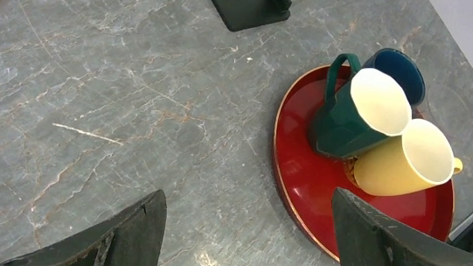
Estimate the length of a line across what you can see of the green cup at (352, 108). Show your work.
True span ≈ 9.8 cm
Edges: (323, 99), (406, 126)
Span in the image = √((406 - 323)² + (126 - 99)²) = 87 px
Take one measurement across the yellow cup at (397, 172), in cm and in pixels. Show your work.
True span ≈ 11.7 cm
Edges: (367, 194), (446, 138)
Span in the image = √((446 - 367)² + (194 - 138)²) = 97 px
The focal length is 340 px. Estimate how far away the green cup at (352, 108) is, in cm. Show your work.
Depth = focal length × true span / span in the image = 340 × 9.8 / 87 = 38.3 cm
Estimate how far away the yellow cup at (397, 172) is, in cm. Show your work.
Depth = focal length × true span / span in the image = 340 × 11.7 / 97 = 41.0 cm
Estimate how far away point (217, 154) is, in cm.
40.3
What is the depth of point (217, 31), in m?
0.47
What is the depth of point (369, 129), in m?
0.36
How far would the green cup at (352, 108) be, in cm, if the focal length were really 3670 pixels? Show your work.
Depth = focal length × true span / span in the image = 3670 × 9.8 / 87 = 413.4 cm
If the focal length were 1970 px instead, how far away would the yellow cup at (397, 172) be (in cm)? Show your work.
Depth = focal length × true span / span in the image = 1970 × 11.7 / 97 = 237.6 cm
